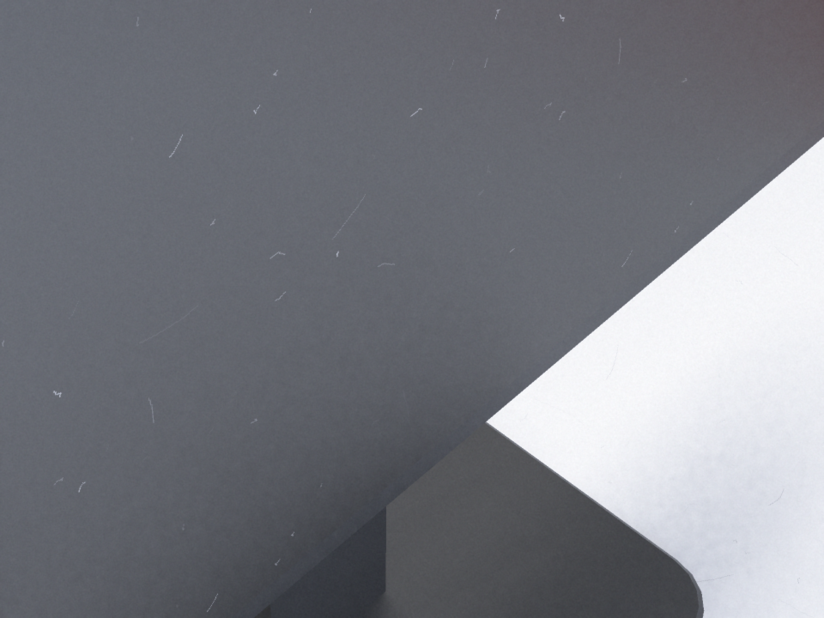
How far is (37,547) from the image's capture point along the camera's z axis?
0.696 m

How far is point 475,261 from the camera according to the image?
2.629 ft

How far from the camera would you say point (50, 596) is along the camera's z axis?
0.715 m

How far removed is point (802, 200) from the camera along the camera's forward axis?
3.451 feet

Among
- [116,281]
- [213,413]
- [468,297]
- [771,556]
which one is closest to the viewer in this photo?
[116,281]

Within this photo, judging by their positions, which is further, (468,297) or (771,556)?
(771,556)

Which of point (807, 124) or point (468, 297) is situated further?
point (807, 124)

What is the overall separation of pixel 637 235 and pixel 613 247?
14 millimetres

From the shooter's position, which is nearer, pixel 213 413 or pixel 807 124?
pixel 213 413

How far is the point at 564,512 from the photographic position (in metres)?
0.933

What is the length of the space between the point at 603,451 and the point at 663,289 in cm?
8.5

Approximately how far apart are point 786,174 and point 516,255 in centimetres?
27.1

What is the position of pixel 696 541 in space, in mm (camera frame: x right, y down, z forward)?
(103, 84, 938)

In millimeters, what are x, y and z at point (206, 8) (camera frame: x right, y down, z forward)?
(-49, -72, 621)

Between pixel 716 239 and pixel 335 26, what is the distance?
0.397 m

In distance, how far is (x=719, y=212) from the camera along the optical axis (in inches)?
36.56

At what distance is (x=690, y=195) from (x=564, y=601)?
0.149 meters

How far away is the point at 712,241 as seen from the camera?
1036 millimetres

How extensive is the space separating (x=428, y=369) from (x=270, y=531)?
0.073m

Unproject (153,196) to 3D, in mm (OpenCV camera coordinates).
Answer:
(-65, -28, 648)

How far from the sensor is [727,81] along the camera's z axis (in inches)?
34.32

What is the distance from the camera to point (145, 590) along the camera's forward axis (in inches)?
29.71

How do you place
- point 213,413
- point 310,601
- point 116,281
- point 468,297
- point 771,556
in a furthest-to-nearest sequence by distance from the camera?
point 771,556, point 310,601, point 468,297, point 213,413, point 116,281
